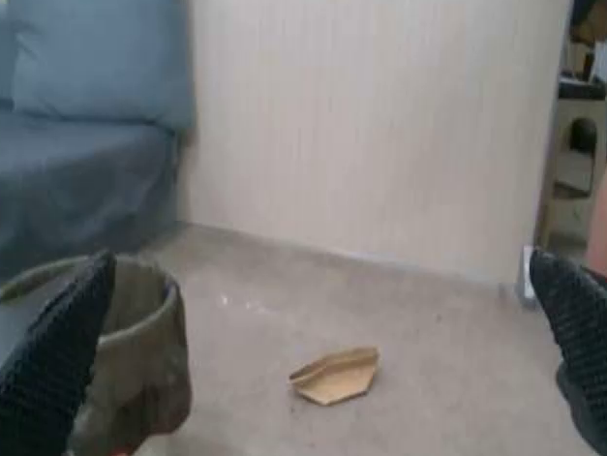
1. Give me the depth of the surface at (537, 110). A rough figure will do. Spell it out.
five feet
2. How far does the camera sit from the surface at (126, 92)? A rough figure will do. Spell it out.
five feet
3. Estimate the camera's range to the surface at (350, 106). A rough figure will do. Spell it out.
five feet
4. Could you estimate how far the surface at (367, 10) is from the camera? A rough figure will do. Spell it out.
five feet
